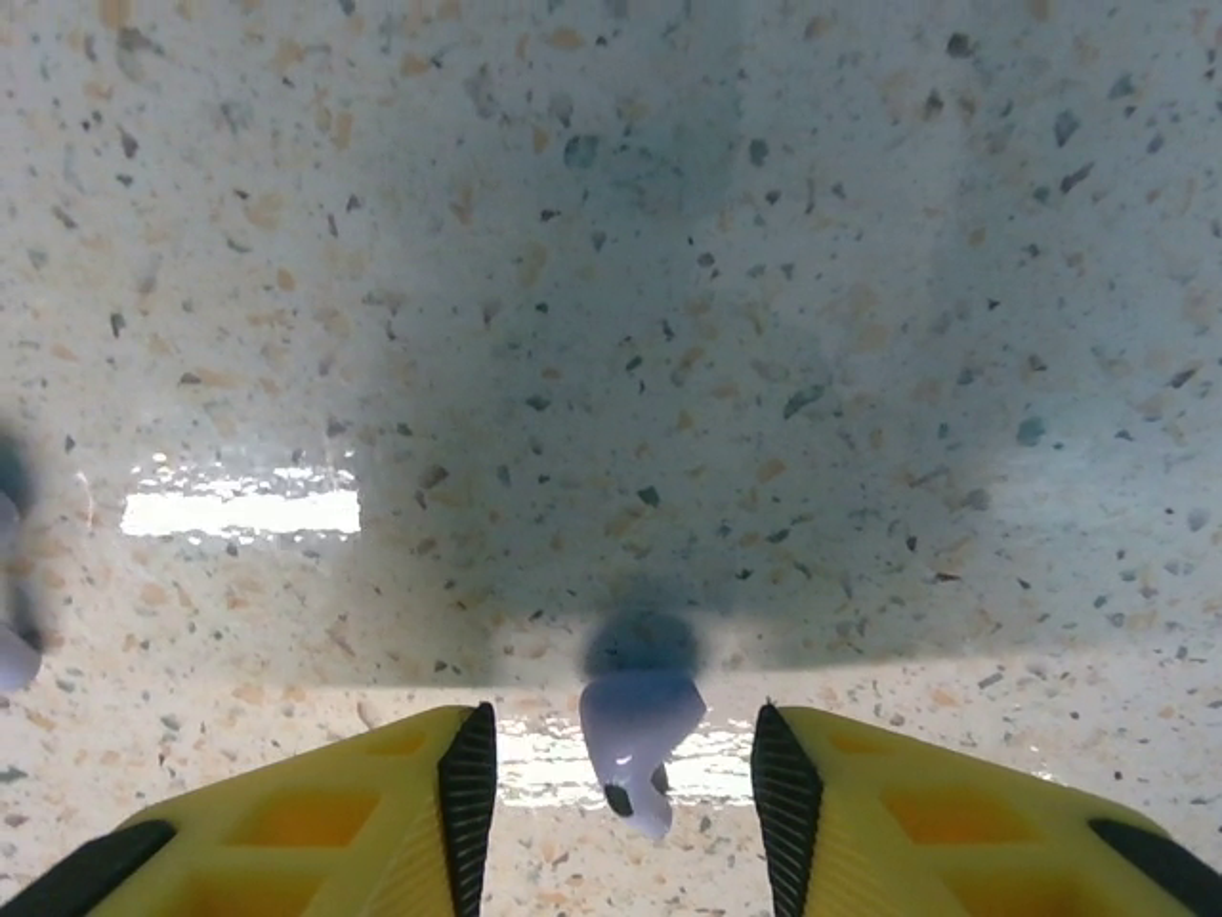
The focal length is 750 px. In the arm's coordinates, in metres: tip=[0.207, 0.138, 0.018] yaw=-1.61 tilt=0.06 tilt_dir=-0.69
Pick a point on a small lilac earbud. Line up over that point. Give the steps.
Small lilac earbud: at (640, 736)
Going straight down, the gripper lands at: (624, 744)
Offset right in the image ≈ 0.002 m
Offset up in the image ≈ 0.001 m
Image right, in the arm's axes = (cos(yaw), sin(yaw)) = (cos(-1.61), sin(-1.61)) = (-0.039, -0.999)
Image up, in the arm's axes = (-sin(yaw), cos(yaw)) = (0.999, -0.039)
Move = offset right · image right + offset up · image up = 0.002 · (-0.039, -0.999) + 0.001 · (0.999, -0.039) = (0.001, -0.002) m
New position = tip + move = (0.207, 0.138) + (0.001, -0.002) = (0.208, 0.136) m
Length of the move = √(0.001² + (-0.002)²) = 0.002 m
Lined up already (within 0.02 m)? 0.002 < 0.02, so yes
